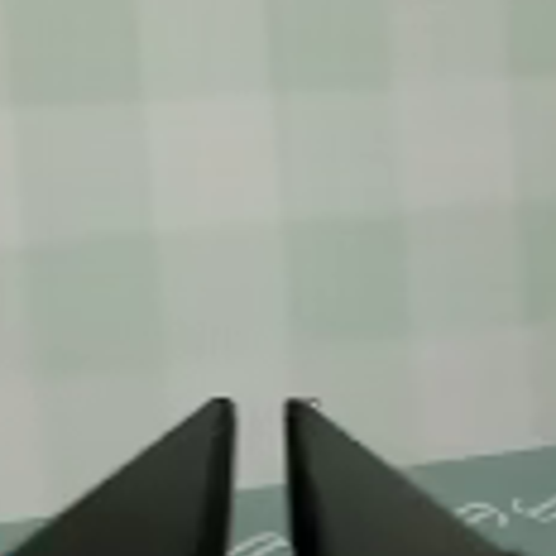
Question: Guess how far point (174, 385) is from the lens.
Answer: 13.6 in

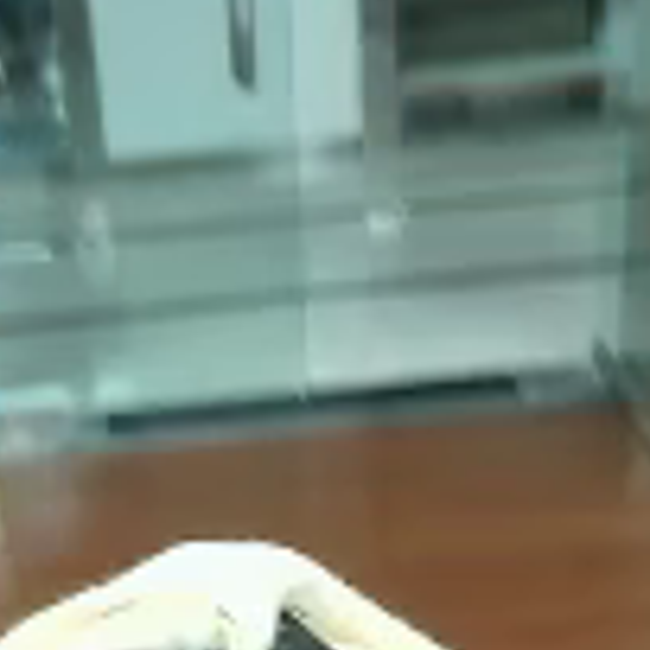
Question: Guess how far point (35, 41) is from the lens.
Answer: 59.8 in

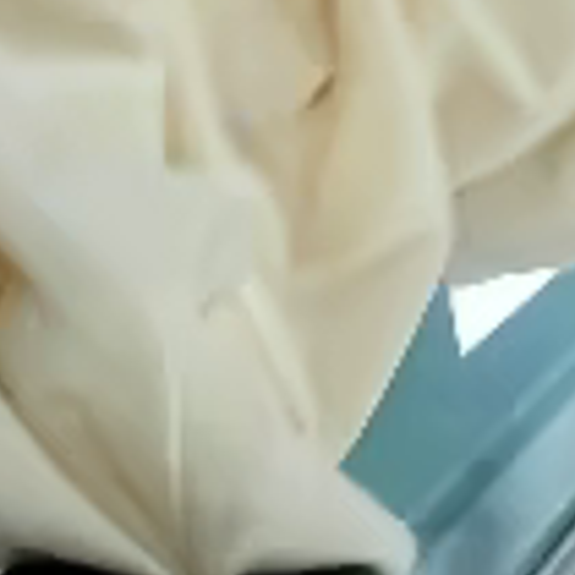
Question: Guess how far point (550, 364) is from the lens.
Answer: 25.8 in

